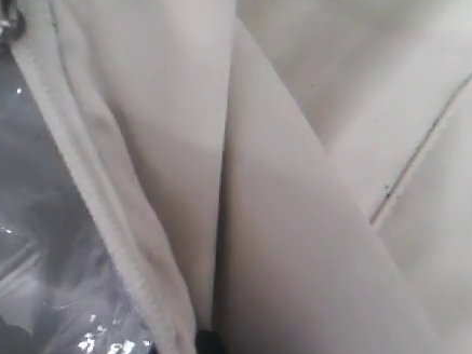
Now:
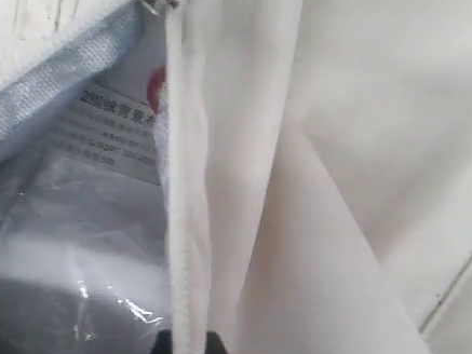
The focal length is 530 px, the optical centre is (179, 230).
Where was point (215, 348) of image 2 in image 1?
on the gripper
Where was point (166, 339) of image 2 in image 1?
on the gripper
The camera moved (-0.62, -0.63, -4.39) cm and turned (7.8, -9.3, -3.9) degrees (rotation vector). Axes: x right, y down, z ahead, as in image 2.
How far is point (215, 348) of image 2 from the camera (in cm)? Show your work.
Same point in image 1: it moves with the camera, so can't triangulate
Depth by eye ≈ 10.7 cm
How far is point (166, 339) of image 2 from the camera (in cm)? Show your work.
Same point in image 1: it moves with the camera, so can't triangulate
Depth by eye ≈ 11.1 cm
